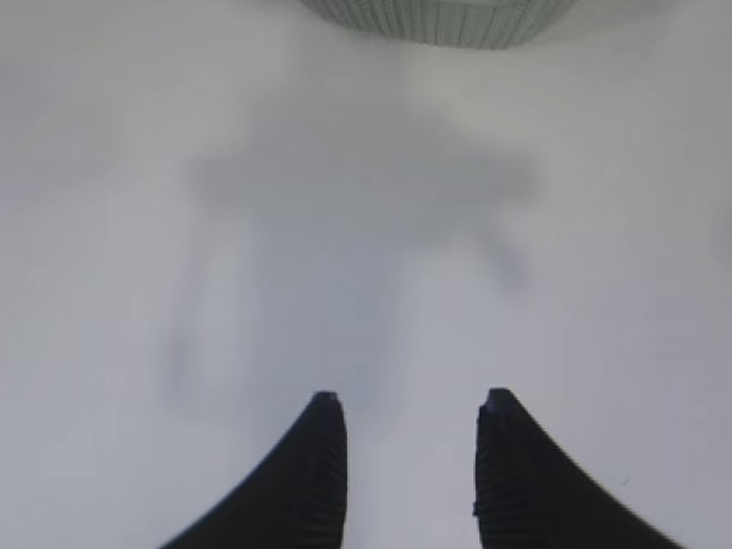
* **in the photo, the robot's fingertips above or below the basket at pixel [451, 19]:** below
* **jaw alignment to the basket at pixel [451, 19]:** right: 2 cm, up: 6 cm
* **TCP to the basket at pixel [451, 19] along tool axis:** 17 cm
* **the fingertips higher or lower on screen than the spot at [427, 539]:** higher
